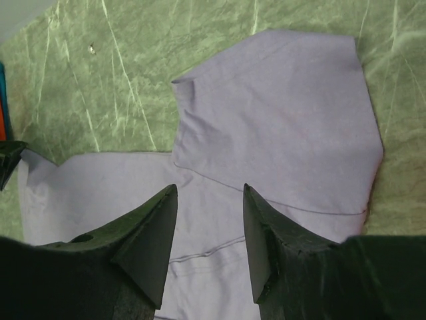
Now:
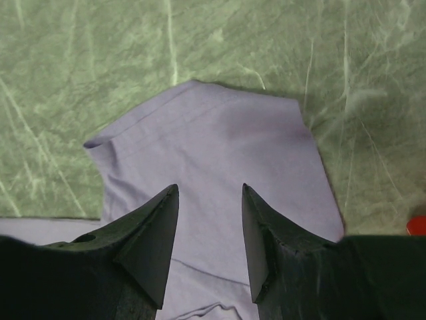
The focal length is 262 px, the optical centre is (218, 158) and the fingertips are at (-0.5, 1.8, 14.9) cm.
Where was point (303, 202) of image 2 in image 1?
[348, 129]
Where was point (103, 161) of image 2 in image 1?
[185, 95]
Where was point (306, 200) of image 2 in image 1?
[351, 127]
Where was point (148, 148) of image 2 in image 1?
[222, 86]
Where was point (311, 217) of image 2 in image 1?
[354, 142]
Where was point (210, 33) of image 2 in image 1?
out of view
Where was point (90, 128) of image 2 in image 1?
[177, 71]
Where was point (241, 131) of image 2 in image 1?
[304, 66]
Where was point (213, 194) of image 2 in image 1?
[271, 124]
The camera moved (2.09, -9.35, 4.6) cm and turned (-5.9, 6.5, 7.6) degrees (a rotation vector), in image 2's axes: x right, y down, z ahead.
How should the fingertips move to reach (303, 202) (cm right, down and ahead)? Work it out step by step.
Match in image 1: (348, 129)
Lens distortion: small
Corrected for the turn = (348, 129) rotated by (5.9, -6.5, -7.6) degrees = (308, 89)
Disparity in y = 89 - 202 = -113 px
Pixels from centre = 89 - 158 = -69 px
Depth = (focal length · move down - pixels from centre · move ahead) / disparity = (262 · (-9.35) - (-69) · 4.6) / (-113) = (-2449.7 - (-317.4)) / (-113) = -2132.3 / (-113) = 18.9 cm
Right of the camera = (x - centre x) · depth / focal length = (303 - 218) · 18.9 / 262 = 6.1 cm
Down from the camera = (y - centre y) · depth / focal length = (202 - 158) · 18.9 / 262 = 3.2 cm
From the fingertips = (right, down, depth) - fingertips = (6.1, 3.2, 18.9) - (-0.5, 1.8, 14.9) = (6.6, 1.4, 4.0) cm
If I closed now, would that point be between the fingertips? no
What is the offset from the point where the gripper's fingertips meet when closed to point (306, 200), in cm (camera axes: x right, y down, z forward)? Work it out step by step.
Match in image 1: (351, 127)
Lens distortion: small
Corrected for the turn = (351, 127) rotated by (5.9, -6.5, -7.6) degrees = (311, 86)
Disparity in y = 86 - 200 = -114 px
Pixels from centre = 86 - 158 = -72 px
Depth = (focal length · move down - pixels from centre · move ahead) / disparity = (262 · (-9.35) - (-72) · 4.6) / (-114) = (-2449.7 - (-331.2)) / (-114) = -2118.5 / (-114) = 18.6 cm
Right of the camera = (x - centre x) · depth / focal length = (306 - 218) · 18.6 / 262 = 6.2 cm
Down from the camera = (y - centre y) · depth / focal length = (200 - 158) · 18.6 / 262 = 3.0 cm
From the fingertips = (right, down, depth) - fingertips = (6.2, 3.0, 18.6) - (-0.5, 1.8, 14.9) = (6.7, 1.2, 3.7) cm
If I closed now, would that point be between the fingertips? no
